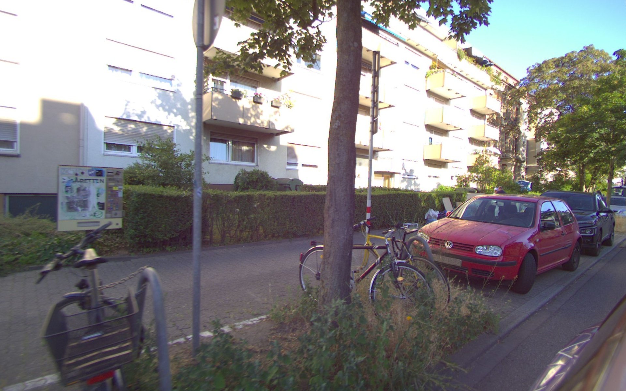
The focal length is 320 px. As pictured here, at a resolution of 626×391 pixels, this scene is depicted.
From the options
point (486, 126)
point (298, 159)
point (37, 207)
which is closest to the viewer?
point (37, 207)

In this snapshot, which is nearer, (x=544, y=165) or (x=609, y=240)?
(x=609, y=240)

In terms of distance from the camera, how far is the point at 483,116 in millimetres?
33595

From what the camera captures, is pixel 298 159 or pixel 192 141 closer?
pixel 192 141

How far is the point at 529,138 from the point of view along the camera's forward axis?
143ft

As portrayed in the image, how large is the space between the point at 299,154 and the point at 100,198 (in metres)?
12.8

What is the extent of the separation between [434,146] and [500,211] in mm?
20023

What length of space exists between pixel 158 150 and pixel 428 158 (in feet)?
74.1

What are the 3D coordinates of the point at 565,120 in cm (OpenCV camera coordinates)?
(1204, -321, 1521)

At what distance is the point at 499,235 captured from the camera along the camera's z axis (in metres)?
4.77

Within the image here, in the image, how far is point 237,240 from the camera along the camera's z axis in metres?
7.24

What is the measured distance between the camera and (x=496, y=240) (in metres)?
4.67

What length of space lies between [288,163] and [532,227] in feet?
43.9

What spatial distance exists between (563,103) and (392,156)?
21679mm

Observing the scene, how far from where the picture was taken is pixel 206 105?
8.43 ft

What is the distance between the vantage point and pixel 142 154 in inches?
359

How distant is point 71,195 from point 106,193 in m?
0.49

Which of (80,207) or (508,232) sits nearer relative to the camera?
(508,232)

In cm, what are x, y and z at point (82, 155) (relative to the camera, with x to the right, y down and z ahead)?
(-782, -122, 1120)

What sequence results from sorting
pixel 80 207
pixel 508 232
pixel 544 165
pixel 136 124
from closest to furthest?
pixel 508 232 < pixel 80 207 < pixel 136 124 < pixel 544 165

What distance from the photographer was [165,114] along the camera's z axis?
1302cm

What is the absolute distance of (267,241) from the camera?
755cm

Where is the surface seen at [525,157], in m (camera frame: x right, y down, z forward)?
(28.34, -4.34, 42.42)
